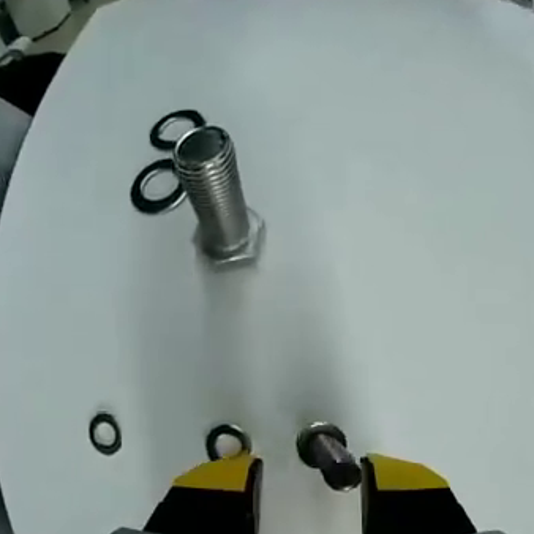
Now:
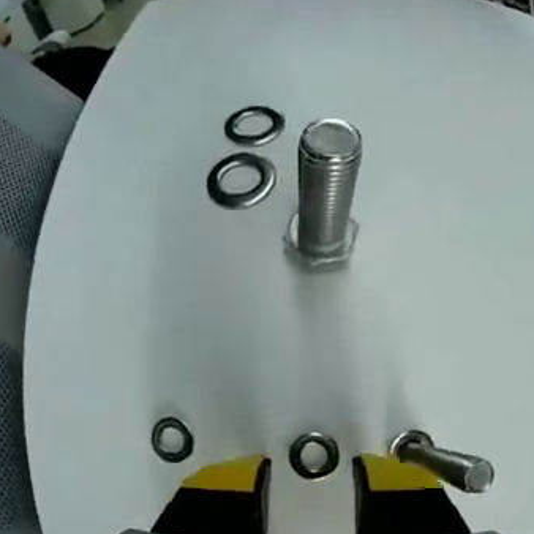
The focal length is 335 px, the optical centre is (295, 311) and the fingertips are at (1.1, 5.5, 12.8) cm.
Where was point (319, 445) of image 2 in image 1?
[231, 436]
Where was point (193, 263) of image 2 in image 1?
[117, 270]
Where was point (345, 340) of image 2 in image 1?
[255, 336]
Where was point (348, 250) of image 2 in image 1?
[253, 248]
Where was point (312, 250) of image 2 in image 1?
[217, 250]
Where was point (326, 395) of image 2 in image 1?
[240, 389]
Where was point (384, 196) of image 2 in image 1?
[317, 188]
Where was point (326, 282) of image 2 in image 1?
[232, 280]
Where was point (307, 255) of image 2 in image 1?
[213, 255]
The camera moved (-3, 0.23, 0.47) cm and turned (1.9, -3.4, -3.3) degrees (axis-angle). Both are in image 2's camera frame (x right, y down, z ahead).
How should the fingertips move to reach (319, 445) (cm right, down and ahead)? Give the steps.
Match in image 1: (231, 436)
Lens distortion: small
With the camera's turn undone = (231, 436) rotated by (-1.9, 3.4, 3.3) degrees = (243, 444)
Shift in x = 243 - 319 = -76 px
Pixels from centre = 243 - 295 = -52 px
Depth = (focal length * move right - pixels from centre * move ahead) / shift = (335 * (-3) - (-52) * 0.47) / (-76) = (-1005 - (-24.44)) / (-76) = -980.56 / (-76) = 12.9 cm
Right of the camera: about 0.9 cm
Down from the camera: about 5.4 cm
Offset = (right, down, depth) - fingertips = (0.9, 5.4, 12.9) - (1.1, 5.5, 12.8) = (-0.2, -0.1, 0.1) cm
Between the fingers? yes
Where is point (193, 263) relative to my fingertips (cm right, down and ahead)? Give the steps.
Match in image 1: (117, 270)
Lens distortion: too large to triangulate
Depth by eye: about 15.1 cm
Right of the camera: about -4.8 cm
Down from the camera: about -2.3 cm
Offset = (right, down, depth) - fingertips = (-4.8, -2.3, 15.1) - (1.1, 5.5, 12.8) = (-5.9, -7.8, 2.3) cm
Between the fingers? no
